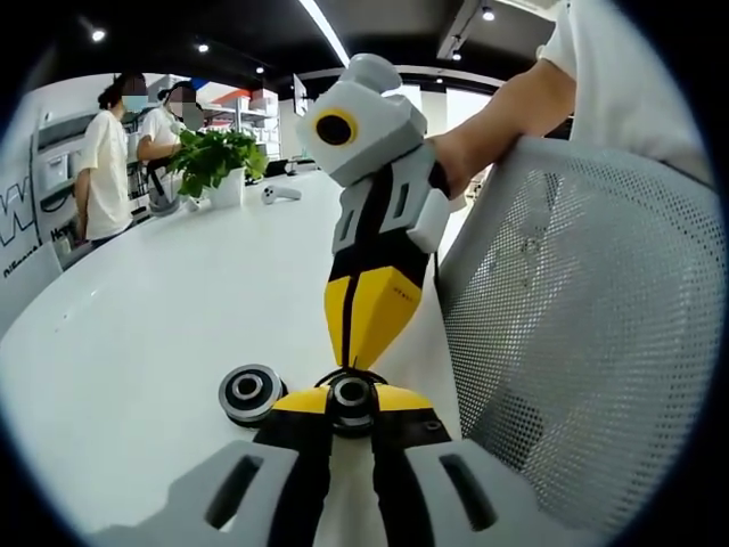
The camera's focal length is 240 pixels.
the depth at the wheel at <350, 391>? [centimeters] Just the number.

12.4

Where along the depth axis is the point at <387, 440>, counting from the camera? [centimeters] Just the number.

6.5

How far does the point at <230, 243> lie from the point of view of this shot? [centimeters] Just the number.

39.1

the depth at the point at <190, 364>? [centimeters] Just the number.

15.4

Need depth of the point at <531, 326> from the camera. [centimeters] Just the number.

15.0

